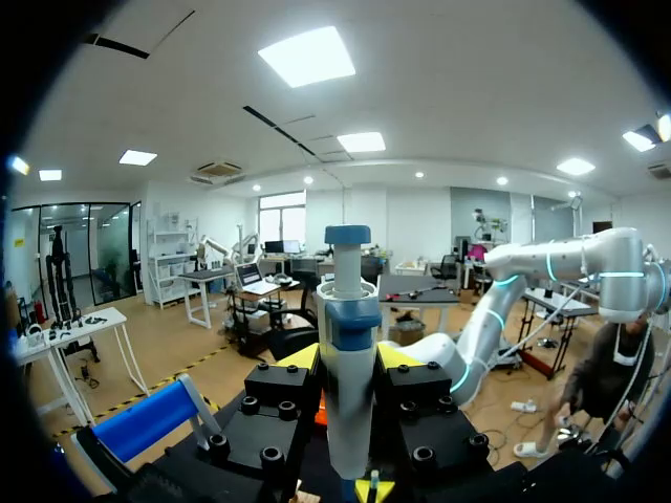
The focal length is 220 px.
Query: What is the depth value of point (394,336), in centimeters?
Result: 227.9
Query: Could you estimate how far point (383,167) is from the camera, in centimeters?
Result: 376.9
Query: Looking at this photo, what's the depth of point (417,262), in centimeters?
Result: 391.3
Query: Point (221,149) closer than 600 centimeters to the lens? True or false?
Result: True.
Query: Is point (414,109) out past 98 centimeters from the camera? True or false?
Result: True.
